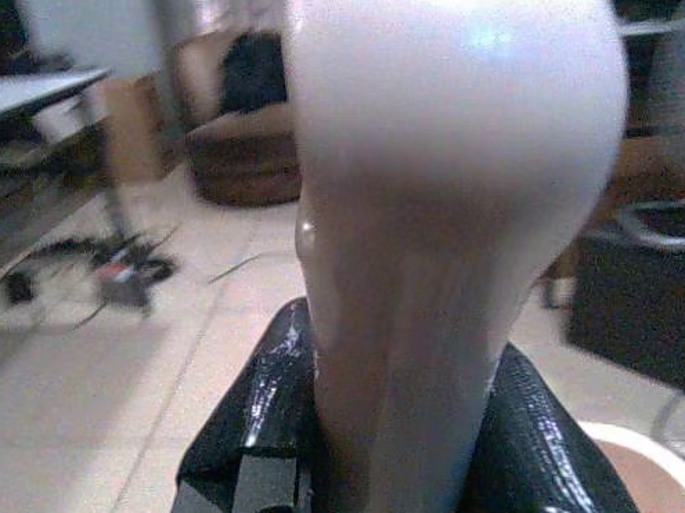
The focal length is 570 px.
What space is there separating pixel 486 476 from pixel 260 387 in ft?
0.093

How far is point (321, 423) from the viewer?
6.3cm

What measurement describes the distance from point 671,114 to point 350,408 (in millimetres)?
1075

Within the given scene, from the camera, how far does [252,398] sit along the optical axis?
6.5 centimetres

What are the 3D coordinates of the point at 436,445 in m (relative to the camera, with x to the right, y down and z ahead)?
(0.010, 0.021, 0.060)

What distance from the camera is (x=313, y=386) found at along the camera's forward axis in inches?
2.55

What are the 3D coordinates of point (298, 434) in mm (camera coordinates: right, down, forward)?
(-5, 20, 62)

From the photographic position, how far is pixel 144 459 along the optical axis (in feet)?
3.419

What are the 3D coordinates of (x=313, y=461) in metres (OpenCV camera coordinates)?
(-0.003, 0.023, 0.063)

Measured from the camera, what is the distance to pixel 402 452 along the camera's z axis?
0.196 feet

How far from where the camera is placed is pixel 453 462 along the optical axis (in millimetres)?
63

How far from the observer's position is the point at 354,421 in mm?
59

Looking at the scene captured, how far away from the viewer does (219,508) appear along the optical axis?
59 mm

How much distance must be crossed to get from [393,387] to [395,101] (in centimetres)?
2.8

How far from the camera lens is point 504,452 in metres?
0.064

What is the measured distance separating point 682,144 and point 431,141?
1086mm
